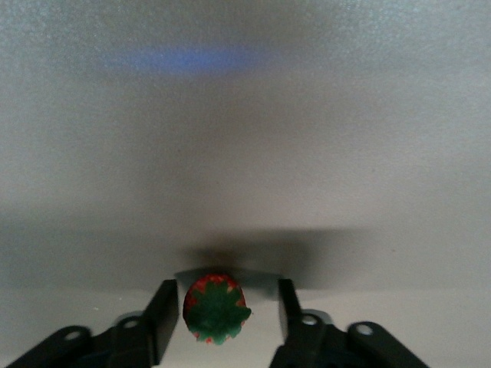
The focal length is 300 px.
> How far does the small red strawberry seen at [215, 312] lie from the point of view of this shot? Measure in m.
0.134 m
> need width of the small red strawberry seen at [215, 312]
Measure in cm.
2.9 cm
